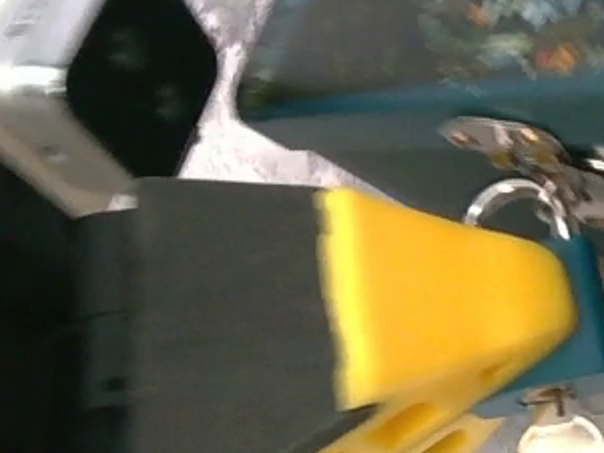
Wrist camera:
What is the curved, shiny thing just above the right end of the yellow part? A silver metal ring
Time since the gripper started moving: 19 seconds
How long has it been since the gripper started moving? It has been 19 seconds since the gripper started moving.
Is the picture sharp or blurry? Somewhat blurry
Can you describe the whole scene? A yellow-tipped gripper finger with a dark grey base reaches across the view towards metal fittings on the right. Behind it is a dark teal surface with a colourful painted pattern, and a silver and black object is at the upper left. Part of a pale, speckled surface shows between them.
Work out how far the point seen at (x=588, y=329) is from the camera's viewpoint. 11.2 centimeters
